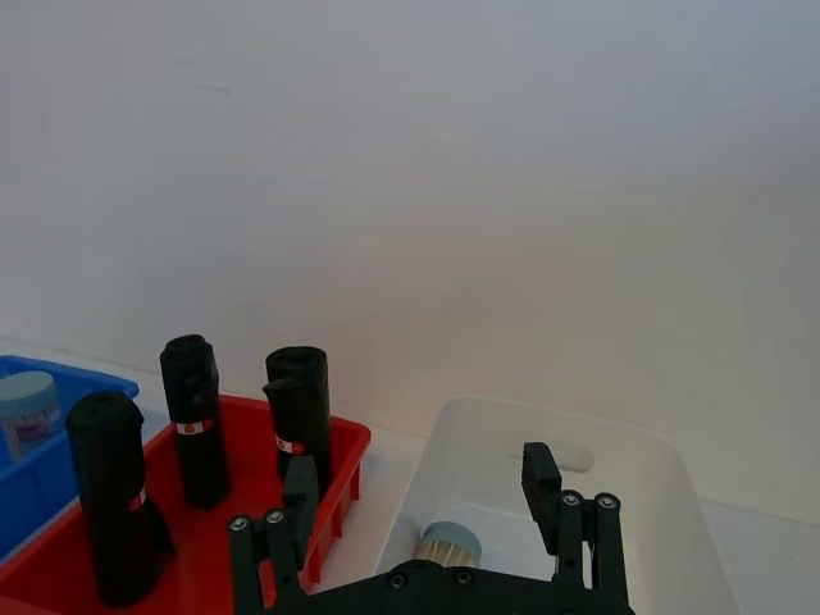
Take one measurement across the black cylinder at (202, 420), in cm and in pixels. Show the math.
Actual size ≈ 3.9 cm
Edge pixels: (172, 426), (221, 418)
Apparent size = sqrt((221 - 172)^2 + (426 - 418)^2) = 50 px
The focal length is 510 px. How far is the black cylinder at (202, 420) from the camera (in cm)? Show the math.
Depth = focal length * actual size / apparent size = 510 * 3.9 / 50 = 39.8 cm
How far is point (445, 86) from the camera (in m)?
0.430
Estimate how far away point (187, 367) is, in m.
0.396
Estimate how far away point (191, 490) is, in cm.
44.5
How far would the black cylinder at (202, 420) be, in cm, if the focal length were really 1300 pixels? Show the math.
Depth = focal length * actual size / apparent size = 1300 * 3.9 / 50 = 101.4 cm
